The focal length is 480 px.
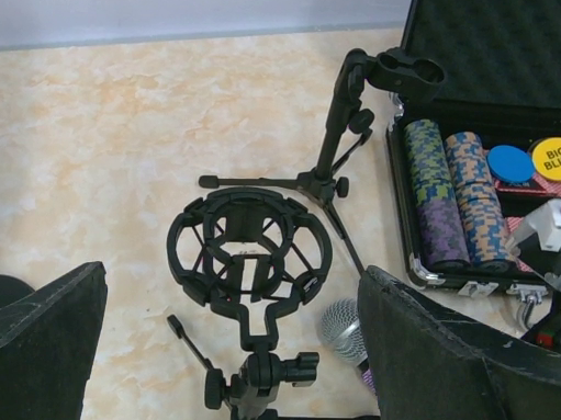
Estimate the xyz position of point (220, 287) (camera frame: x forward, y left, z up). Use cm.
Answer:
(26.1, 3.4, -4.3)

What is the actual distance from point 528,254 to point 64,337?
0.24 meters

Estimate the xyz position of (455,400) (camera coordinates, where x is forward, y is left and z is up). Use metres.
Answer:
(0.087, -0.031, -0.034)

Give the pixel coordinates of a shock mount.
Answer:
(249,243)

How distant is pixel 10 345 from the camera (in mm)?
82

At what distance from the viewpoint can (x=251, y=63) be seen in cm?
63.4

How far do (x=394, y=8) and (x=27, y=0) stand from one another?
518 mm

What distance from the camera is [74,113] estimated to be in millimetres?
549

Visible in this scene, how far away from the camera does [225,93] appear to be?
0.60 meters

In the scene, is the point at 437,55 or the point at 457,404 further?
the point at 437,55

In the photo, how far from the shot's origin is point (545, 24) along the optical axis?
533 mm

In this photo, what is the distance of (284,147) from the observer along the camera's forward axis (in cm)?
55.9

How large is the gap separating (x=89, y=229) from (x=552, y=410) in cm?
46.4

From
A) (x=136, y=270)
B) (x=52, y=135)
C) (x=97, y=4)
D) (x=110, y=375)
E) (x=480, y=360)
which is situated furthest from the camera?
(x=97, y=4)

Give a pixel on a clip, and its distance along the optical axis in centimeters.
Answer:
(401,67), 35.8 centimeters

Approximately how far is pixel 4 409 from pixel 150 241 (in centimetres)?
39.7

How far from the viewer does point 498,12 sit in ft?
1.72

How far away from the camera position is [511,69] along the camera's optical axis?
0.56 m

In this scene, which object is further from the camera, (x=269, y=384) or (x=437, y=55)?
(x=437, y=55)
